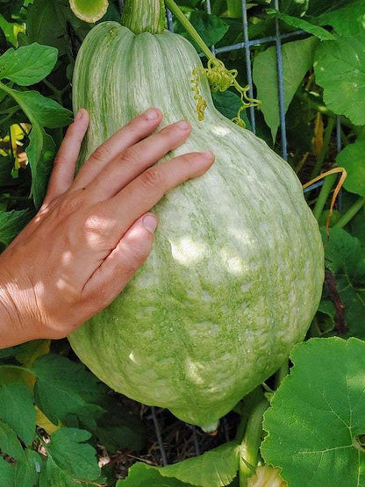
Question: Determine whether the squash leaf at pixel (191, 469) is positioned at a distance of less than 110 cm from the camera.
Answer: yes

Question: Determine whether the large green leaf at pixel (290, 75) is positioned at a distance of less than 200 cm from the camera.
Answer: yes

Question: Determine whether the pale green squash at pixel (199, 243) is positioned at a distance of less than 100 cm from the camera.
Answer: yes

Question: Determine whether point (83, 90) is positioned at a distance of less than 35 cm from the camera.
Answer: no

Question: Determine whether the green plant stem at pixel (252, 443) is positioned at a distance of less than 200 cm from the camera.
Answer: yes

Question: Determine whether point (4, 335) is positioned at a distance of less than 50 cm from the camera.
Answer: no

